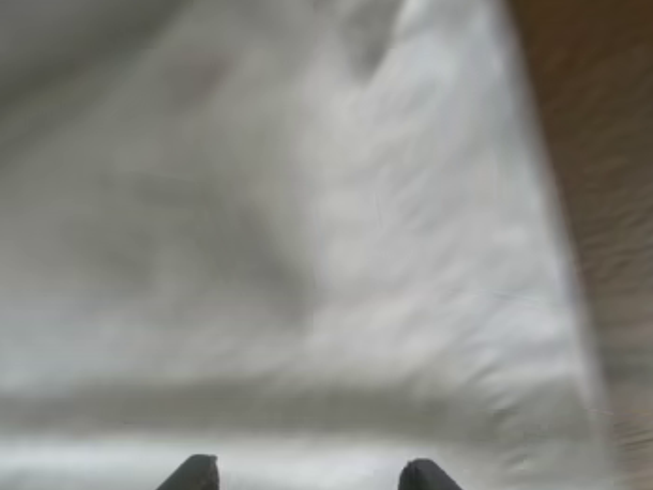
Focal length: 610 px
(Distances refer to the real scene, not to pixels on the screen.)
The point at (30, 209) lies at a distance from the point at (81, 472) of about 69 millimeters.
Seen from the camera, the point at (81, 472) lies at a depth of 151 millimeters.
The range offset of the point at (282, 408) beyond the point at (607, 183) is 23 millimeters.
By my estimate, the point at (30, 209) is 132 millimeters from the camera.
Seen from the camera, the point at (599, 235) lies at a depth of 118 millimeters.
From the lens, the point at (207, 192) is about 126 millimeters away.
